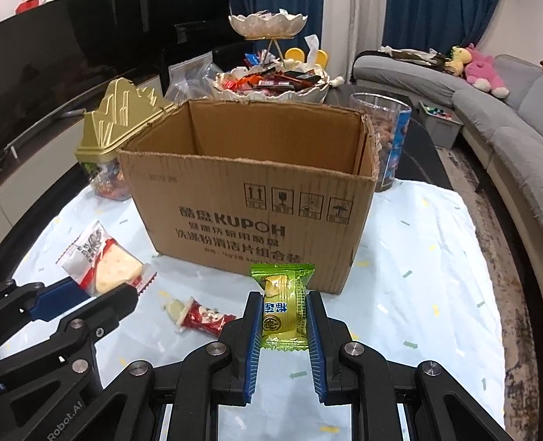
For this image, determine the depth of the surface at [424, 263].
0.290m
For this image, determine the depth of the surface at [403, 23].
1.704m
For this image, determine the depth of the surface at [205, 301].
0.268m
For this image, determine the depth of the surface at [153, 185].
0.226m
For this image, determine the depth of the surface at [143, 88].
0.417m
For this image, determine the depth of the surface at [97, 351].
0.215m
